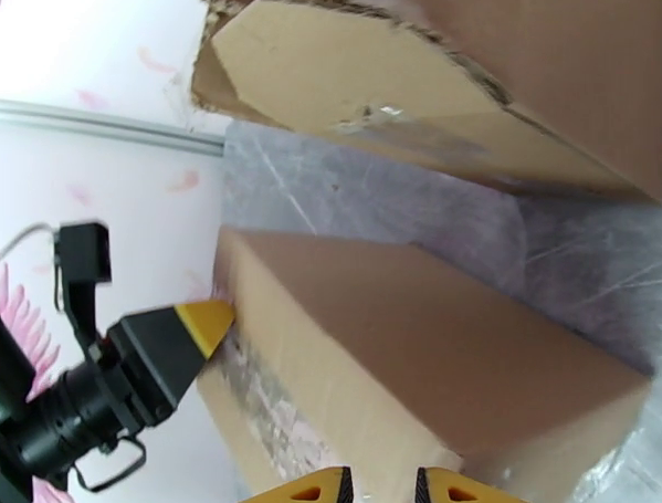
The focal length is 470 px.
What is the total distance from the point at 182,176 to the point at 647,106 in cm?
78.5

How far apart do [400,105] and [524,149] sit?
2.22 inches

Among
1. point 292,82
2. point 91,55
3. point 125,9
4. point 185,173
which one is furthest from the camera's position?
point 185,173

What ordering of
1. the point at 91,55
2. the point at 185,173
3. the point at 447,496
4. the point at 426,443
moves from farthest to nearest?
the point at 185,173, the point at 91,55, the point at 426,443, the point at 447,496

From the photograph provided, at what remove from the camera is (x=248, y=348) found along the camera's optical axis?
256 mm

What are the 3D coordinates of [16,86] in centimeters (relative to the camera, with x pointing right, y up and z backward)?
(-55.3, 27.7, -61.0)

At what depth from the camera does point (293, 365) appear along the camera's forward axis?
0.687ft

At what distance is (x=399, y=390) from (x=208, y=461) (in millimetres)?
702

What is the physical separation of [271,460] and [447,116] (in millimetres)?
187

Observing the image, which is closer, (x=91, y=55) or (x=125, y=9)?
(x=125, y=9)

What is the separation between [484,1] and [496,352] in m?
0.155

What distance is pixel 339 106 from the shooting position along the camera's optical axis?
0.562 feet

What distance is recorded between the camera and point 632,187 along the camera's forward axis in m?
0.189

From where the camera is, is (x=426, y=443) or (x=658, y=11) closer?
(x=426, y=443)

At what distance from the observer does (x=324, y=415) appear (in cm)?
18.4

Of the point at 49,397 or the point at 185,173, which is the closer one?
the point at 49,397

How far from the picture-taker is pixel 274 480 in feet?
0.732

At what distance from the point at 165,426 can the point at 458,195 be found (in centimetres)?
62.5

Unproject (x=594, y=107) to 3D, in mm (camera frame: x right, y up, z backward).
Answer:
(98, 55, -149)

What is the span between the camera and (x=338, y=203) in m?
0.488

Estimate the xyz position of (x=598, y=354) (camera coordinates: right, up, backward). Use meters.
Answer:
(0.150, -0.059, -0.228)

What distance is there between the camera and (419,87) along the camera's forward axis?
0.431ft

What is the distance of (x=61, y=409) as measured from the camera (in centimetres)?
25.3
